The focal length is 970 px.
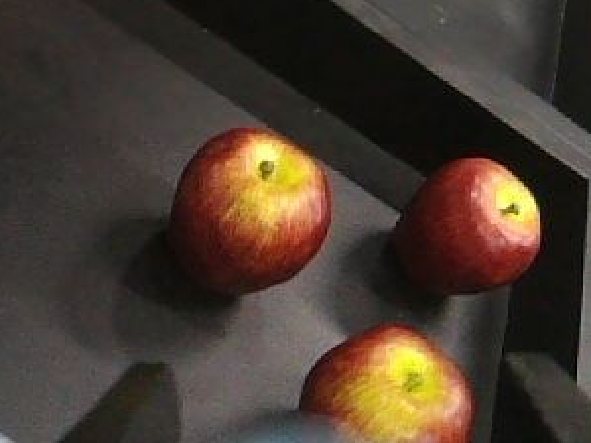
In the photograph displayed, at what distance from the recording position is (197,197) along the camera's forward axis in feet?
1.49

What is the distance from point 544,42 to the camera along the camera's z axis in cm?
84.1

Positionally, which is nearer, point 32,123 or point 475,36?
point 32,123

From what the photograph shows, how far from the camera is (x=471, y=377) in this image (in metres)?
0.56

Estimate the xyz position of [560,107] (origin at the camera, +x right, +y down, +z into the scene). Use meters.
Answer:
(0.210, -0.090, 0.760)

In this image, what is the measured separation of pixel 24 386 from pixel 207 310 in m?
0.10

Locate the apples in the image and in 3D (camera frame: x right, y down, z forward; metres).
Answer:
[251,209], at (-0.020, -0.005, 0.447)

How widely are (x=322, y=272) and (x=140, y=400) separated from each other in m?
0.44

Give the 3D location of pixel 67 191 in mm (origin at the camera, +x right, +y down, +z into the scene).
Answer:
(-114, -15, 497)

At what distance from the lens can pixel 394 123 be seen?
620mm

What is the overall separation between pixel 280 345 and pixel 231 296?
0.04 metres

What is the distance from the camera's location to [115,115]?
21.27 inches

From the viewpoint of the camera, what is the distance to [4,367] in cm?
42.8

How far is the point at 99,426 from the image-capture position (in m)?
0.10

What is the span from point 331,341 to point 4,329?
0.560 feet

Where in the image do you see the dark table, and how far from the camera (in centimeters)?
(30, 105), 51.9 centimeters

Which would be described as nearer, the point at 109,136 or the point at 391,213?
the point at 109,136

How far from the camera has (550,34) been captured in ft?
2.81

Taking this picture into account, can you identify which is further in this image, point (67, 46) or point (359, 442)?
point (67, 46)
